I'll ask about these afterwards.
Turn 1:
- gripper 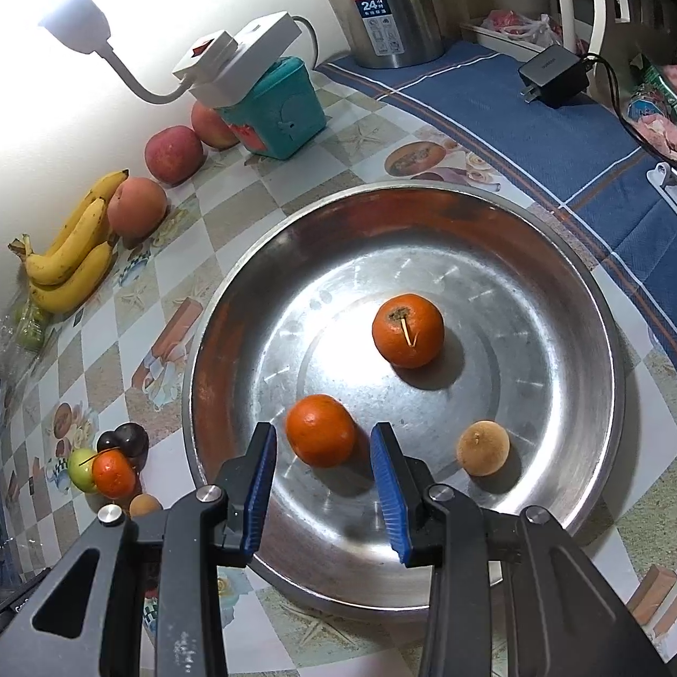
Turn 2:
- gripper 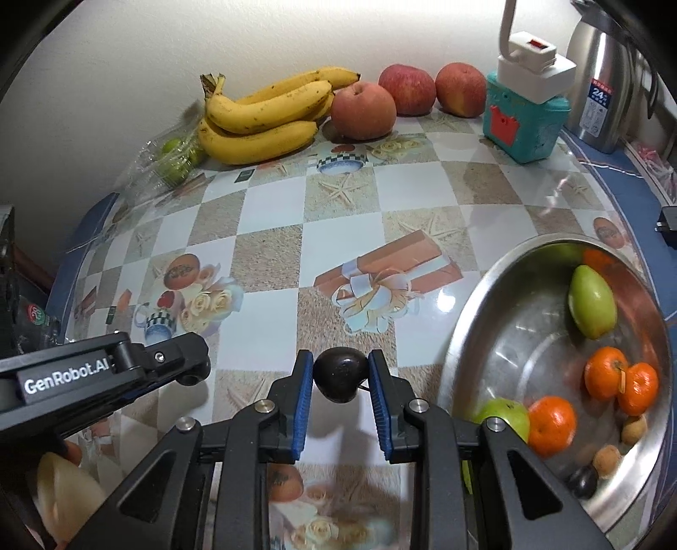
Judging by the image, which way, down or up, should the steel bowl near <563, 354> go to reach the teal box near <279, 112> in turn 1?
up
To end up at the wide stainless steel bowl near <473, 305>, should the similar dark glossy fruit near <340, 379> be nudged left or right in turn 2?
right
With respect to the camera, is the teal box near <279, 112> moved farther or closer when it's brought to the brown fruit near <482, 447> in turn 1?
closer
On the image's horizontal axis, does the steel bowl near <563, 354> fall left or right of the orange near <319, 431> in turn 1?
right
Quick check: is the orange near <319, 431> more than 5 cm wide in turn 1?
nope
